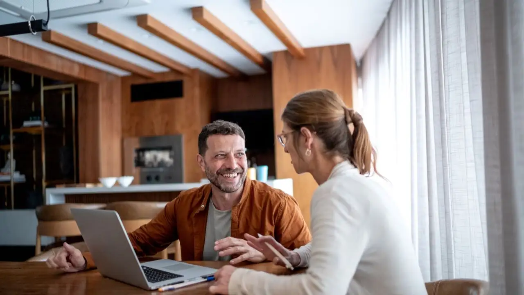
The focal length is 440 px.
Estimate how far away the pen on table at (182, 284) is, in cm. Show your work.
Opposite edges: (157, 290), (214, 277)
Physical size ≈ 16.7 cm
Size in pixels = √((214 − 157)² + (290 − 277)²) = 58 px
Distance from the camera = focal length × physical size / size in pixels = 440 × 16.7 / 58 = 126.7 cm
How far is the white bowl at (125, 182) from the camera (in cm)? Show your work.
Opposite edges: (117, 179), (133, 179)
Physical size ≈ 16.3 cm
Size in pixels = 133 − 117 = 16 px
Distance from the camera = focal length × physical size / size in pixels = 440 × 16.3 / 16 = 448.2 cm
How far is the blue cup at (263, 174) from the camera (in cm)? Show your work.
Opposite edges: (262, 165), (262, 181)
Physical size ≈ 15.4 cm
Size in pixels = 181 − 165 = 16 px
Distance from the camera = focal length × physical size / size in pixels = 440 × 15.4 / 16 = 423.5 cm
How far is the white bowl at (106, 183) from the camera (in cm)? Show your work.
Opposite edges: (98, 180), (117, 179)
Physical size ≈ 18.2 cm
Size in pixels = √((117 − 98)² + (180 − 179)²) = 19 px
Distance from the camera = focal length × physical size / size in pixels = 440 × 18.2 / 19 = 421.5 cm
